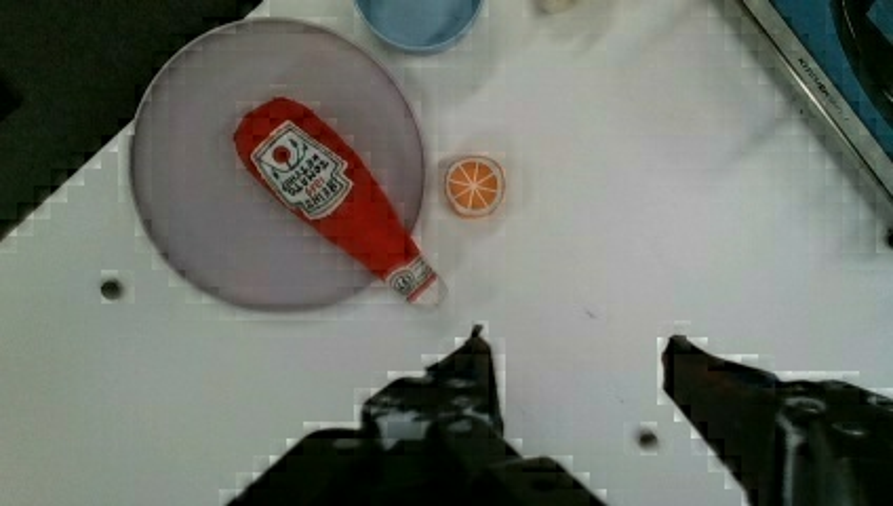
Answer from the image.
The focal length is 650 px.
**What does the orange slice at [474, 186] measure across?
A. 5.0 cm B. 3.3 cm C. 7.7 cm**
A

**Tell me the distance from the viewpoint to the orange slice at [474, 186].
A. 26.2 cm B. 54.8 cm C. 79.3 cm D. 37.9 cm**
B

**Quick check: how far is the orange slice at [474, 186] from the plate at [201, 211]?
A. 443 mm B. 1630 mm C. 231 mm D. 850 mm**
C

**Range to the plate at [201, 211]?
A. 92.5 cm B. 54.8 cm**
B

